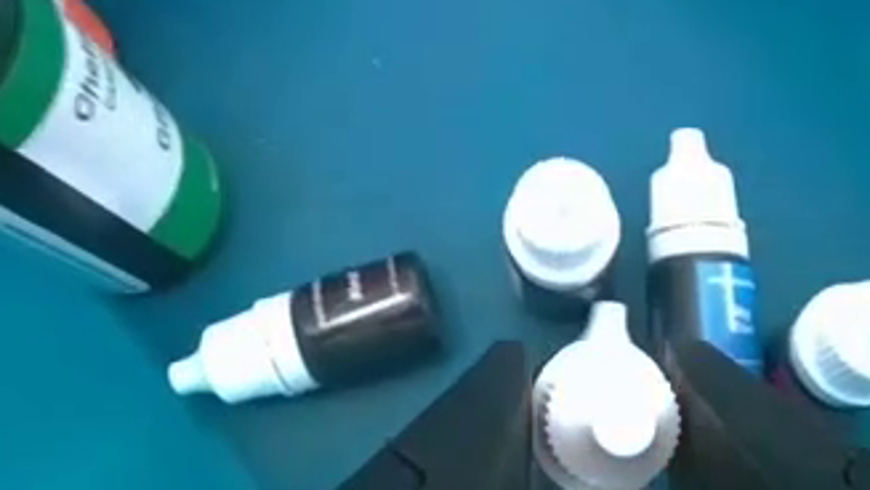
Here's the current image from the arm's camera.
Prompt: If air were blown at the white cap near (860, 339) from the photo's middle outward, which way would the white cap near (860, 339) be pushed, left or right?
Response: right

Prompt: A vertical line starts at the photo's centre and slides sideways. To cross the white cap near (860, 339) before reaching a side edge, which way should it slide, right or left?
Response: right

